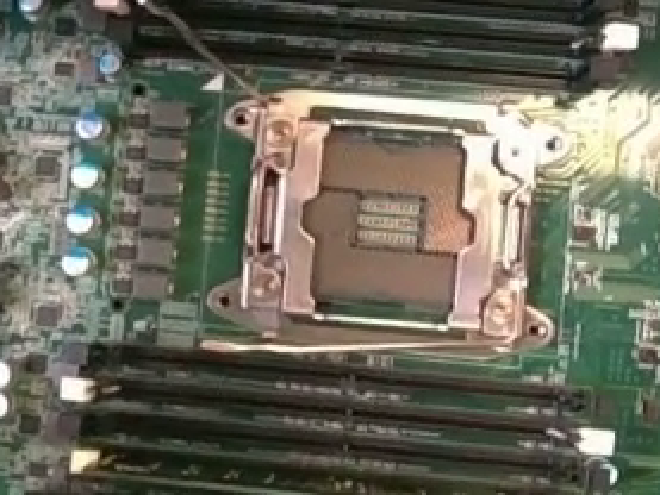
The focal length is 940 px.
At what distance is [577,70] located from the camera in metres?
0.286

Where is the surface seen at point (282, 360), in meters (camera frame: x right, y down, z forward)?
(-0.015, 0.034, 0.282)

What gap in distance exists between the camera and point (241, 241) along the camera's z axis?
28.5 centimetres

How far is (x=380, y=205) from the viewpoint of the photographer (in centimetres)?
28.6

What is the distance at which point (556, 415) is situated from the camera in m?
0.284

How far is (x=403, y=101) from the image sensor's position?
288 mm

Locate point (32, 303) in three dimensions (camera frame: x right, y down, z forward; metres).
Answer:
(-0.092, 0.017, 0.282)

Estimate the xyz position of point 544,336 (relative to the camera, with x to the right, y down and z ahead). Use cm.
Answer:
(6.3, 2.7, 28.7)

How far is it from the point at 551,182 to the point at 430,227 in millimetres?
39

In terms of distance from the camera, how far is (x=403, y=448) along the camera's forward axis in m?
0.281

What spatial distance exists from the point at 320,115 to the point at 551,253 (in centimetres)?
8.0

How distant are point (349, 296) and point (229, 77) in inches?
3.00

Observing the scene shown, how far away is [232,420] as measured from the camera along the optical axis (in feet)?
0.919

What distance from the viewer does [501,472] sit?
28.0cm

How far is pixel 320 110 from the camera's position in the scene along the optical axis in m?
0.286

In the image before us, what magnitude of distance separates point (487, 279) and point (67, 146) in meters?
0.133

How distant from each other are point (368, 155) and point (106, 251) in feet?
0.278

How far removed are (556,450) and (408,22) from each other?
5.29 inches
